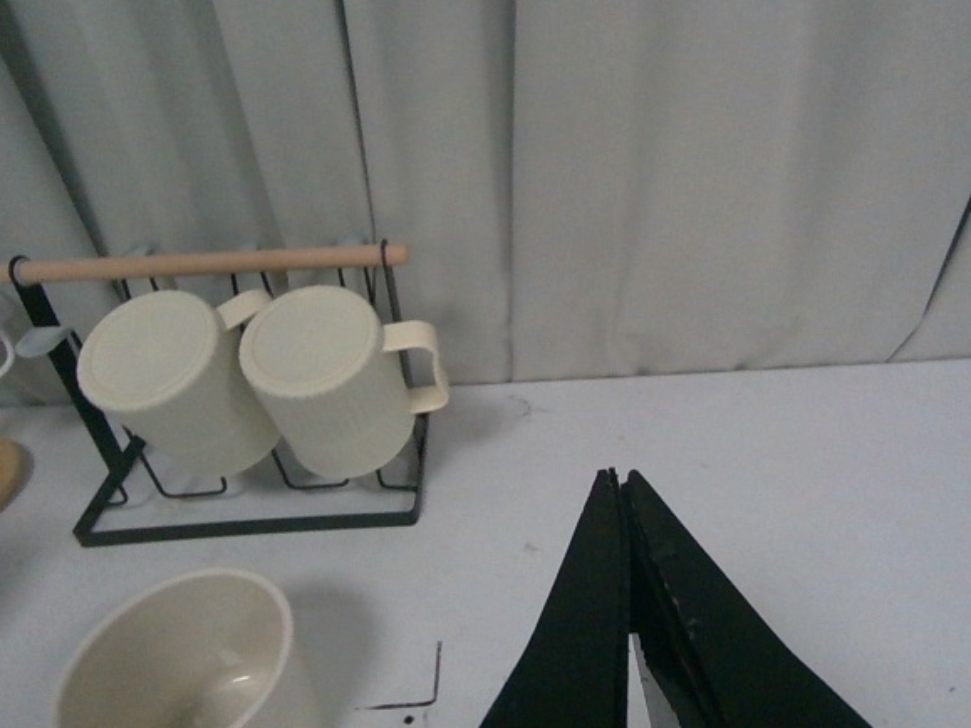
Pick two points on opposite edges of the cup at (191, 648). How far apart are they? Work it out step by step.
Real span ≈ 9.2 cm
Opposite edges: (81, 648), (294, 648)
Span in the image = 294 - 81 = 213 px
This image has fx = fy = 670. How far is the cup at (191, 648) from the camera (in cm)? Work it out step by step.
Depth = focal length * real span / span in the image = 670 * 9.2 / 213 = 28.9 cm
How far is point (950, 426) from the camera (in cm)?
52.6
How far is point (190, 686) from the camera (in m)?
0.334
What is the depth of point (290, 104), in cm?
39.9
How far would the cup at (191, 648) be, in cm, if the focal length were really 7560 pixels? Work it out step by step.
Depth = focal length * real span / span in the image = 7560 * 9.2 / 213 = 326.5 cm
